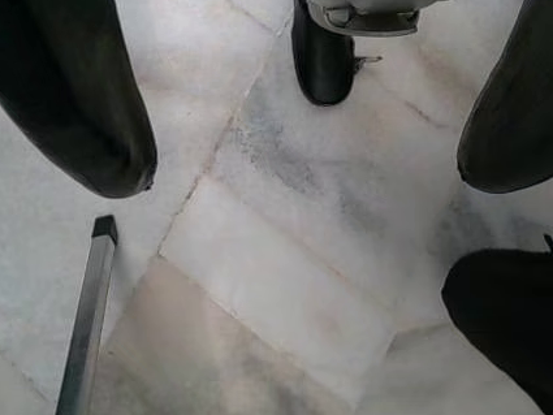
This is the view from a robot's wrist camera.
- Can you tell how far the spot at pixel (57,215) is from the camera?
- 61.3cm.
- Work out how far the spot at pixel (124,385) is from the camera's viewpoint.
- 62.8cm.
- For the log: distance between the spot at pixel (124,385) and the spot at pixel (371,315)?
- 30.9cm.
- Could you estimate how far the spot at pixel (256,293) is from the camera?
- 62.5cm.
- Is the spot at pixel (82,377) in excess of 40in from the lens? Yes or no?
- No.
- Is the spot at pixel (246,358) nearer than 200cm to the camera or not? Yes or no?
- Yes.
